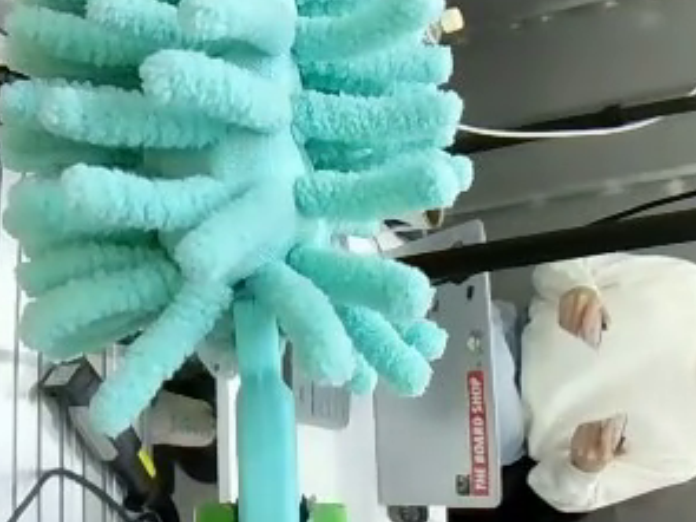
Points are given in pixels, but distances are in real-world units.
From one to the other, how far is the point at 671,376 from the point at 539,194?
1.07 metres

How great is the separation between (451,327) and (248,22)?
37.34 inches

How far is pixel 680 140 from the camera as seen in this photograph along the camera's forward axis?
8.067 ft

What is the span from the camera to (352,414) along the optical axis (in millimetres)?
1081

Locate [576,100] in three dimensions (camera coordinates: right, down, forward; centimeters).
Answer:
(72.4, -50.3, 260.1)

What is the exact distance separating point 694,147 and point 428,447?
177.5cm

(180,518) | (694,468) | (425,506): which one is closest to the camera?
(180,518)

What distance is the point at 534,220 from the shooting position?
265.4cm

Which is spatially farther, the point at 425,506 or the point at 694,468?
the point at 694,468

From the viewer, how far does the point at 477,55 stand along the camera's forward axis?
2.75 m

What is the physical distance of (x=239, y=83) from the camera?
0.387ft

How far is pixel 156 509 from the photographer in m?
0.86

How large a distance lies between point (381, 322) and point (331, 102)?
3.6 cm

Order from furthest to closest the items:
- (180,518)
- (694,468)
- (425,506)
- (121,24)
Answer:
(694,468) → (425,506) → (180,518) → (121,24)

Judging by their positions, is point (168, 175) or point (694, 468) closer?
point (168, 175)

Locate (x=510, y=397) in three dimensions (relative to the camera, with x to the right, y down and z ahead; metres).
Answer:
(0.342, 0.279, 1.744)

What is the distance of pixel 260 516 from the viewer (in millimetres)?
128

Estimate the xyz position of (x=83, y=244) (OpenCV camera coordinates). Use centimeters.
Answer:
(-3.9, -0.3, 12.4)

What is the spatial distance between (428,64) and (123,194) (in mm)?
56

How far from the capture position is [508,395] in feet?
5.72

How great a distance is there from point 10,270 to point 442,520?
25.24 inches

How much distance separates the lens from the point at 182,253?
118mm
